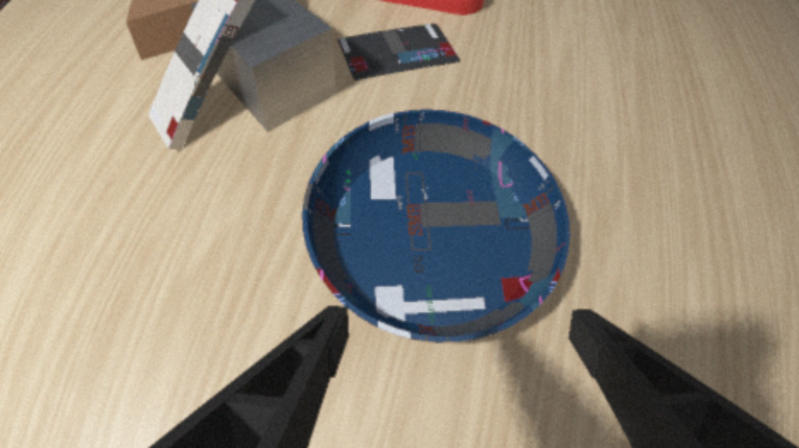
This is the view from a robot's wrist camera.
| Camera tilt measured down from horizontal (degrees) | 60 |
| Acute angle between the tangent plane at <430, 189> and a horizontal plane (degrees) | 0 |
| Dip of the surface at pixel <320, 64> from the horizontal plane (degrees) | 90 |
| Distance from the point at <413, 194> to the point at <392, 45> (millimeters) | 145 |
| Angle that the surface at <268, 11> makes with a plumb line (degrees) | 90 |
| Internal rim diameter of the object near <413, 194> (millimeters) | 140 |
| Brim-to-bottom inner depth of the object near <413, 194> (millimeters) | 23 |
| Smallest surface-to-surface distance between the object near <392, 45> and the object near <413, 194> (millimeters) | 67 |
